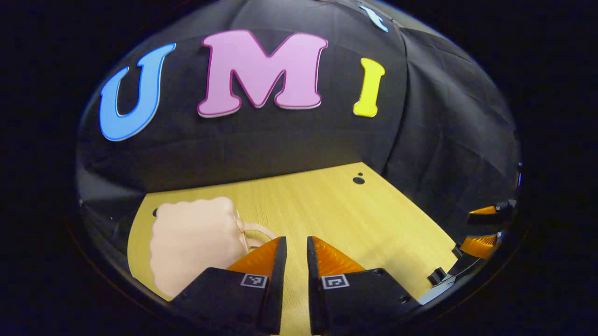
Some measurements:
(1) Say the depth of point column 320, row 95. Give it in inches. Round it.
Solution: 16 inches
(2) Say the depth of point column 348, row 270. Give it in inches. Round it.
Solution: 3 inches
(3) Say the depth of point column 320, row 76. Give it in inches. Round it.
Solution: 14 inches
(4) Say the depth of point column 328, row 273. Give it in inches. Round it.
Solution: 3 inches
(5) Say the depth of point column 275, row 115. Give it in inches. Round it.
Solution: 15 inches
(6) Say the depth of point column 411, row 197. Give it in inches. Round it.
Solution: 30 inches
